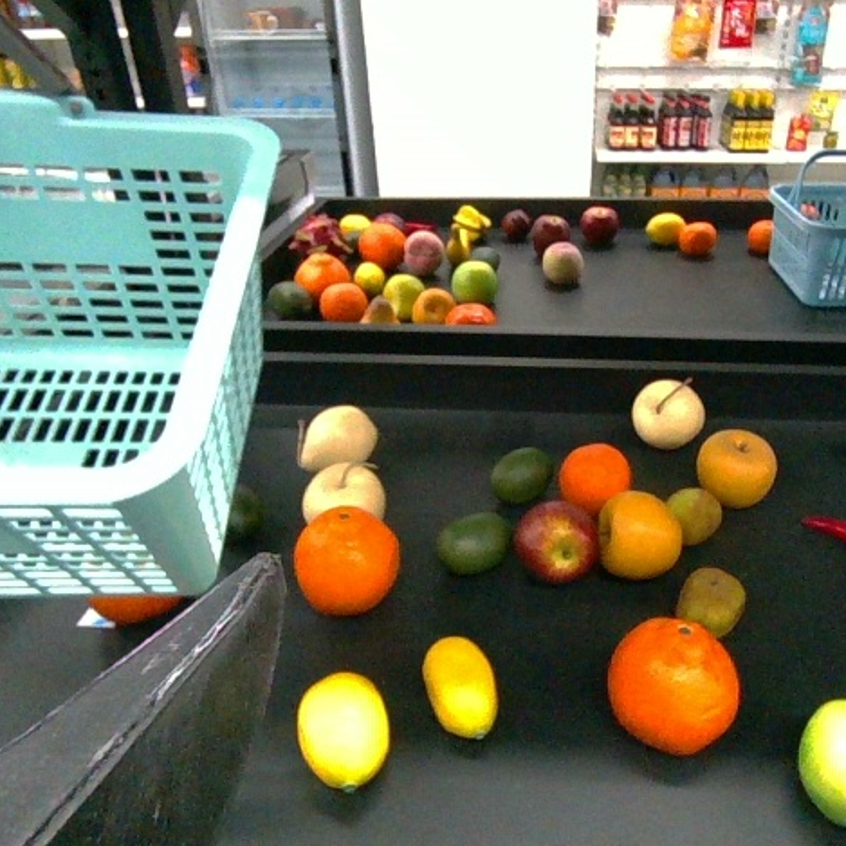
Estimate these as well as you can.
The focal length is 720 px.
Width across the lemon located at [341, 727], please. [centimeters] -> That'd be about 6.9 centimeters.
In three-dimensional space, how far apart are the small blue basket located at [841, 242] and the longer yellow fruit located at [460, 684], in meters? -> I get 1.157 meters.
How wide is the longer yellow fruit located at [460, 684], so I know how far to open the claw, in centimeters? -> I'd estimate 5.5 centimeters.
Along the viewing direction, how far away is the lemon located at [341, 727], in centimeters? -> 52.0 centimeters or so.
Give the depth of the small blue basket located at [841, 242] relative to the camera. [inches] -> It's 52.9 inches away.
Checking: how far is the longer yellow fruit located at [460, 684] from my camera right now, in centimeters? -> I'd say 56.2 centimeters.
